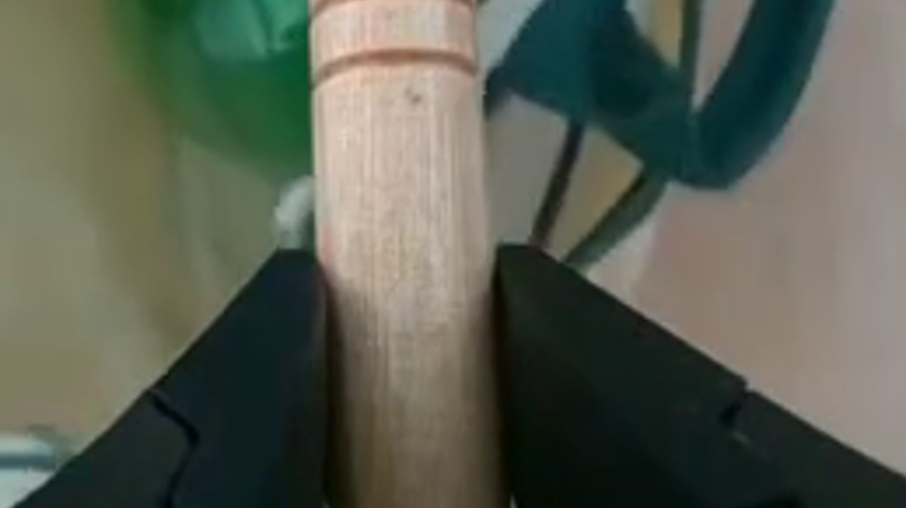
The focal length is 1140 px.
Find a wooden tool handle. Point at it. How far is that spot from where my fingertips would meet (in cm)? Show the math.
Where the fingertips would meet: at (394, 291), depth ≈ 11.0 cm
Wooden tool handle: at (414, 485), depth ≈ 9.1 cm
Ahead = object depth − fingertip depth = 9.1 − 11.0 = -1.9 cm
Right of the fingertips ≈ 0.0 cm
Down from the fingertips ≈ 1.2 cm
Distance = √(ahead² + right² + down²) = √((-1.9)² + 0.0² + 1.2²) = 2.2 cm
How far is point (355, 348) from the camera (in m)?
0.096
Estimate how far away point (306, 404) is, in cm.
7.6
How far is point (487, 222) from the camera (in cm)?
10.3
